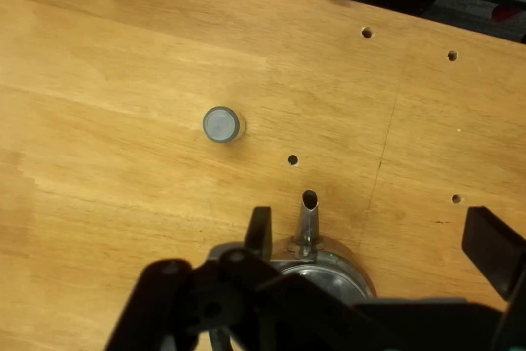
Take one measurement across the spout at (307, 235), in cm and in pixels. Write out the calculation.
True size ~ 5.0 cm
Endpoints: (302, 259), (317, 195)
Apparent size = sqrt((317 - 302)**2 + (259 - 195)**2) = 66 px
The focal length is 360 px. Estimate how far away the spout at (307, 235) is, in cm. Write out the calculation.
Distance from the camera = focal length * true size / apparent size = 360 * 5.0 / 66 = 27.3 cm
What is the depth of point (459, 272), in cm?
35.2
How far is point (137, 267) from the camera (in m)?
0.34
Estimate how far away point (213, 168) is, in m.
0.34
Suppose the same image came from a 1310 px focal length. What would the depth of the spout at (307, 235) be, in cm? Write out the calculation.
Distance from the camera = focal length * true size / apparent size = 1310 * 5.0 / 66 = 99.2 cm
